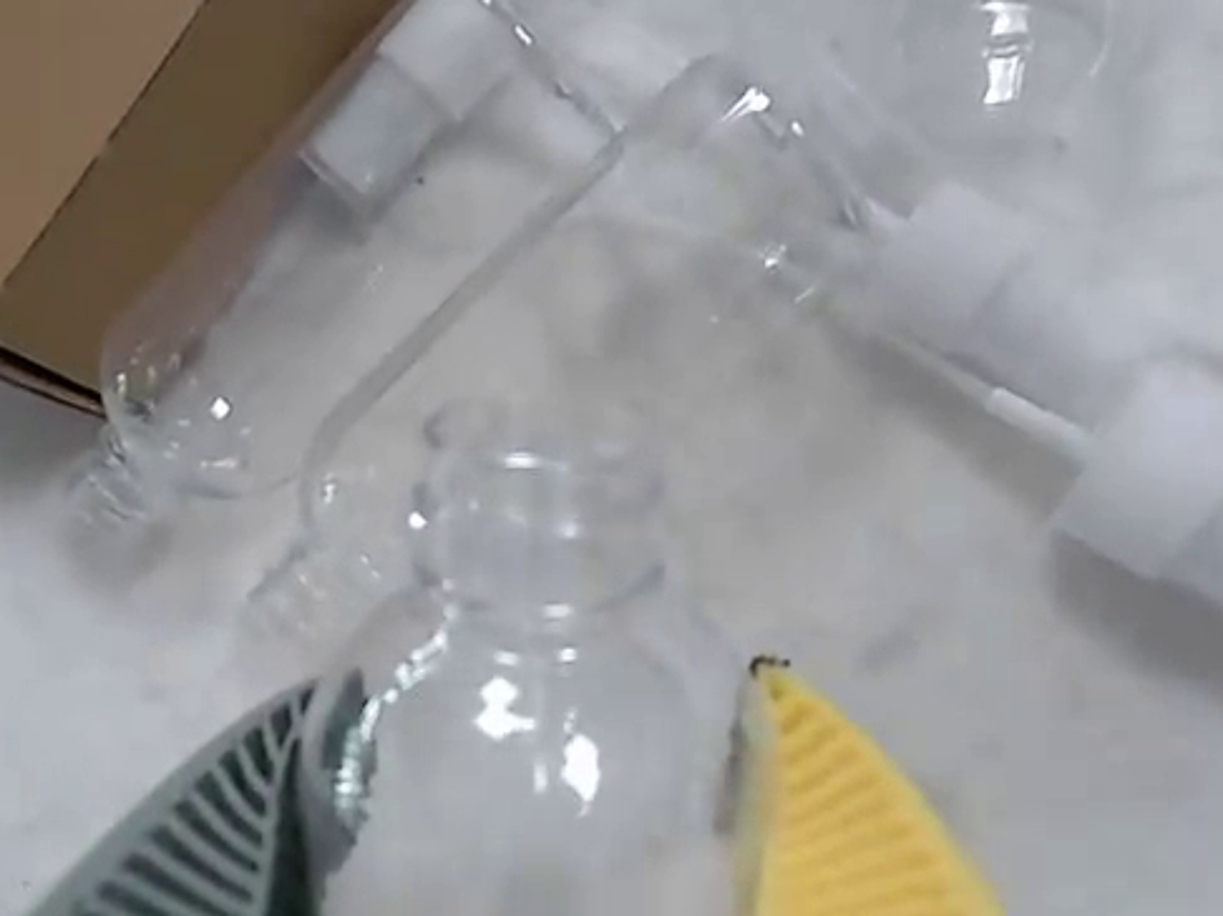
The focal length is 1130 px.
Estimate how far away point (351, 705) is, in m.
0.110
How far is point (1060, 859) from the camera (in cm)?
16.4
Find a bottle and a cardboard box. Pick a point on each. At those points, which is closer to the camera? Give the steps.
Bottle: at (351, 230), depth ~ 21.5 cm
Cardboard box: at (6, 104), depth ~ 25.8 cm
Comparison: 21.5 < 25.8
Closer to the camera: bottle
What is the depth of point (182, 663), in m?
0.210
